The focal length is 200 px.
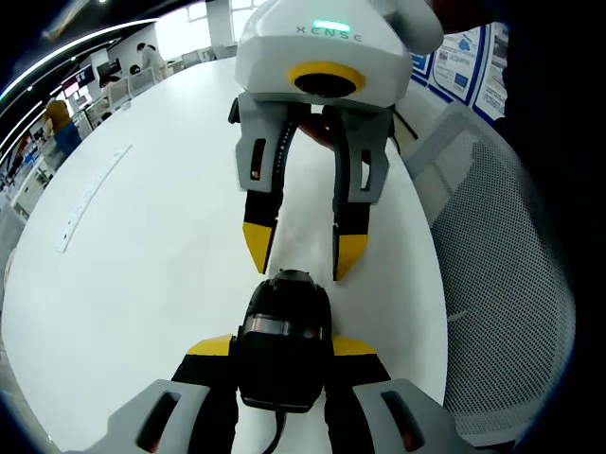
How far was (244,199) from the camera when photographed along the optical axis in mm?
233

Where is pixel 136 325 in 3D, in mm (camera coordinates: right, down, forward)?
(-159, 88, 149)

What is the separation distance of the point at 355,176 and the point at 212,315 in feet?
0.531

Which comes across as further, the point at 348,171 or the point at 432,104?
the point at 432,104

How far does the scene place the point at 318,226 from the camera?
0.214 meters

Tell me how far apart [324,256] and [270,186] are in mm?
99

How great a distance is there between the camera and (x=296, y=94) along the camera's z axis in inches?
3.25

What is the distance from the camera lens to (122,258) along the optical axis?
18.7 centimetres

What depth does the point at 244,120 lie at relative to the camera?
0.341ft

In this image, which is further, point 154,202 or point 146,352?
point 154,202

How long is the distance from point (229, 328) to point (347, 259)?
0.378 ft

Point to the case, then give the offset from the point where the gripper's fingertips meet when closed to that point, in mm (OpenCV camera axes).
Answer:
(284, 336), offset (-6, -16, -33)

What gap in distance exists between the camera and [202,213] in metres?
0.222

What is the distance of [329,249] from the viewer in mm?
201

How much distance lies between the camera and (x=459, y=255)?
0.619 feet

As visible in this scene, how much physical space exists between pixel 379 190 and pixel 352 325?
0.382 ft

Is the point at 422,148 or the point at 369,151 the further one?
the point at 422,148

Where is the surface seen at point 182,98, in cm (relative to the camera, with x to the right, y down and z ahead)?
(-36.7, -48.2, 48.1)
